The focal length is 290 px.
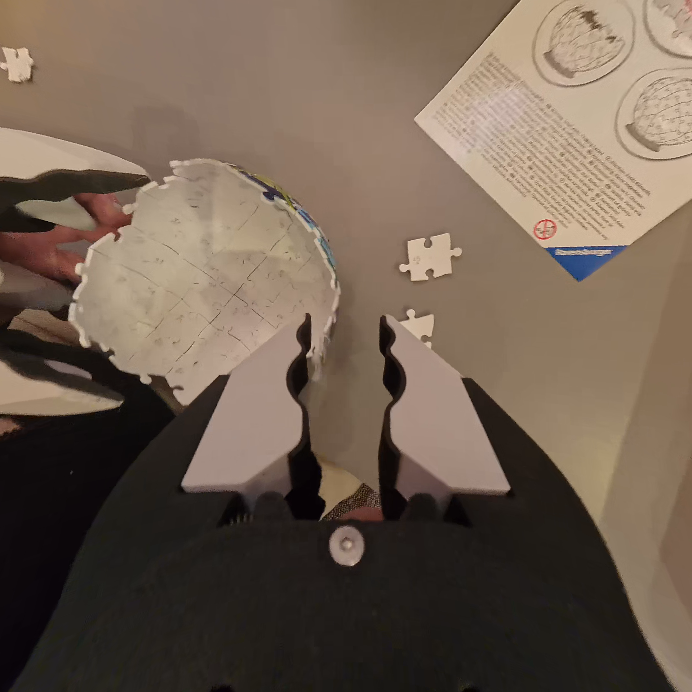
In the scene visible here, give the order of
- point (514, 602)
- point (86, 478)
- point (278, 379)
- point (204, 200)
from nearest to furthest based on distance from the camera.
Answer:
point (514, 602)
point (278, 379)
point (204, 200)
point (86, 478)

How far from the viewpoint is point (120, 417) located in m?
0.24

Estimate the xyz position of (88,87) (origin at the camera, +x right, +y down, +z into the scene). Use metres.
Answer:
(-0.224, -0.225, 0.253)

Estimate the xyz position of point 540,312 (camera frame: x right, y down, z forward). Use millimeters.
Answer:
(123, -21, 183)

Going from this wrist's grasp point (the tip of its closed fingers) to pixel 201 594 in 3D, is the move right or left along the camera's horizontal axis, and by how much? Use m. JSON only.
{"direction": "left", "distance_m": 0.022}

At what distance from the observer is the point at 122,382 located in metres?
0.26

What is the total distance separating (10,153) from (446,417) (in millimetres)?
200

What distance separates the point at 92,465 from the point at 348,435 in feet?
0.64

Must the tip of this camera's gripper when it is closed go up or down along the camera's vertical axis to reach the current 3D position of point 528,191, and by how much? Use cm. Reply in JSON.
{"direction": "up", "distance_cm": 8.1}

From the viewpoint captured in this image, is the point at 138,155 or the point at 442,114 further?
the point at 138,155

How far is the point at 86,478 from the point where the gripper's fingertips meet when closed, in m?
0.23

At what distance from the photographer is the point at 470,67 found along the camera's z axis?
0.18m

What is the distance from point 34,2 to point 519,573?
509 millimetres

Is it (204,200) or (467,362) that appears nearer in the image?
(204,200)

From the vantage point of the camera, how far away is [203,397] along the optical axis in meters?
0.09

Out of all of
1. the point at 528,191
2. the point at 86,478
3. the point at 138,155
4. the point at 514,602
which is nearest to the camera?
the point at 514,602

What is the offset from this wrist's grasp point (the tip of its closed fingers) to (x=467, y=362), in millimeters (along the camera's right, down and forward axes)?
(81, 26, 43)

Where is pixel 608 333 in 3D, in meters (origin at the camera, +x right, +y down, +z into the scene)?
(0.158, -0.007, 0.175)

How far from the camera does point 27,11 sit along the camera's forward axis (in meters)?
0.26

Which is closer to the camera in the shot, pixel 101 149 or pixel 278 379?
pixel 278 379

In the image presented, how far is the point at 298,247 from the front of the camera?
15.8 cm

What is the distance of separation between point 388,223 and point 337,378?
117 millimetres

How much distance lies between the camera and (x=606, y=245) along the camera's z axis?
0.17 m

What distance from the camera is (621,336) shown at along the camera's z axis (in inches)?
6.82

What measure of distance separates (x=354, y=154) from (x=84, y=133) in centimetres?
25.0

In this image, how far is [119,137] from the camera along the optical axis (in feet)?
0.82
